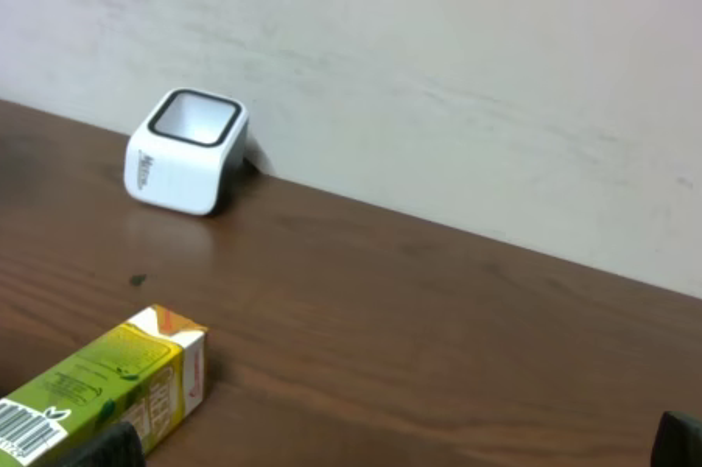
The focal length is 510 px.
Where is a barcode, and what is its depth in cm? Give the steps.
Pixel: (11, 427)
Edges: (2, 449), (25, 407)
Apparent size = sqrt((25 - 2)^2 + (449 - 407)^2) = 48 px
Actual size ≈ 1.9 cm
Depth = focal length * actual size / apparent size = 510 * 1.9 / 48 = 20.2 cm
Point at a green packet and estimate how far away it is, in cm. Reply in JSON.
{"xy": [129, 380], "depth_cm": 23.1}
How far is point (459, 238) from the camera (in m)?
0.602
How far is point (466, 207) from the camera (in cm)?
61.6
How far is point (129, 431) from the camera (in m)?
0.091
